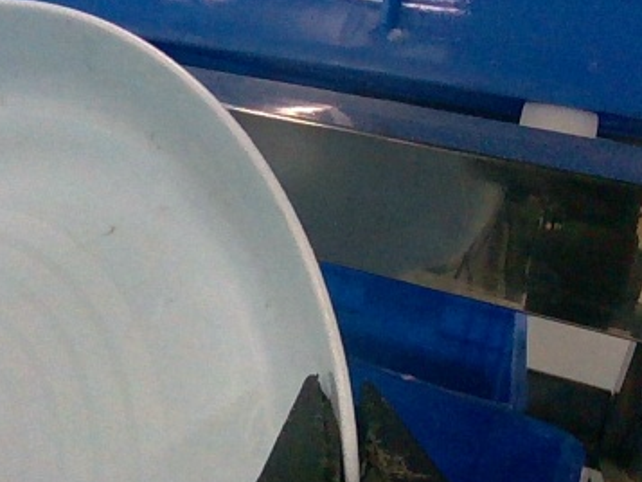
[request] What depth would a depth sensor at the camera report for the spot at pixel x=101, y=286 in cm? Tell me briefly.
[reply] Estimated at 12.6 cm.
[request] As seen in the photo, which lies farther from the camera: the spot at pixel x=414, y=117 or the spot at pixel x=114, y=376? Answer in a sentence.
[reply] The more distant is the spot at pixel x=414, y=117.
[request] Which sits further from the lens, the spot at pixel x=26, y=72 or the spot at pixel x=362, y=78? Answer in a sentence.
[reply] The spot at pixel x=362, y=78 is the more distant one.
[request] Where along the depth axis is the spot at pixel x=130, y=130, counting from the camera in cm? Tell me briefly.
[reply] Roughly 12.5 cm.
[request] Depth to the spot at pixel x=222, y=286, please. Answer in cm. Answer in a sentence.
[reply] It's about 11.7 cm away.
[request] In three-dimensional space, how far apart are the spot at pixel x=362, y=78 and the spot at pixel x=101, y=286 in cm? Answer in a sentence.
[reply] The distance is about 12.5 cm.
